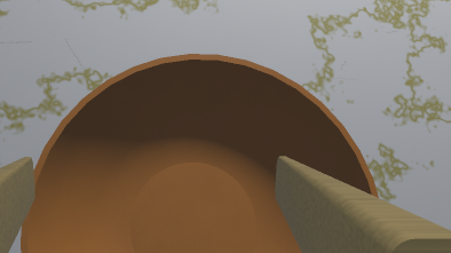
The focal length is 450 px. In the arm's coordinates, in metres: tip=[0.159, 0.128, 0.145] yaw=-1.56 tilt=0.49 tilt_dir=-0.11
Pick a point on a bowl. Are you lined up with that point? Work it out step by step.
Bowl: pixel (180, 179)
Where the gripper would land: (147, 191)
Offset right in the picture: about 0.019 m
Offset up in the picture: about 0.007 m
Picture right, in the arm's axes = (cos(yaw), sin(yaw)) = (cos(-1.56), sin(-1.56)) = (0.011, -1.000)
Picture up, in the arm's axes = (-sin(yaw), cos(yaw)) = (1.000, 0.011)
Move = offset right * picture right + offset up * picture up = 0.019 * (0.011, -1.000) + 0.007 * (1.000, 0.011) = (0.007, -0.019) m
Target = tip + move = (0.159, 0.128) + (0.007, -0.019) = (0.166, 0.109) m
Distance to move = sqrt(0.007^2 + (-0.019)^2) = 0.02025 m
Lined up (within 0.02 m)? 0.02025 >= 0.02, so no
